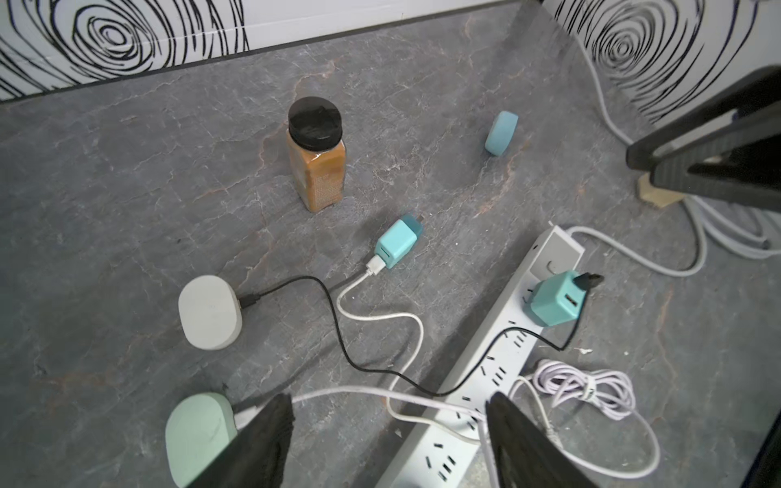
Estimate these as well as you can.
(1) From the camera's perspective, if the gripper moves sideways to knock the teal adapter aside, is the gripper side farthest from the teal adapter its left or right?
Solution: left
(2) Turning the image 90 degrees clockwise, in which half would the pale green case at (x=199, y=435) land, bottom or top?
Solution: top
(3) If you stood beside the camera facing the same way as the lens, which side is the pale green case at (x=199, y=435) on, left or right?
Solution: left
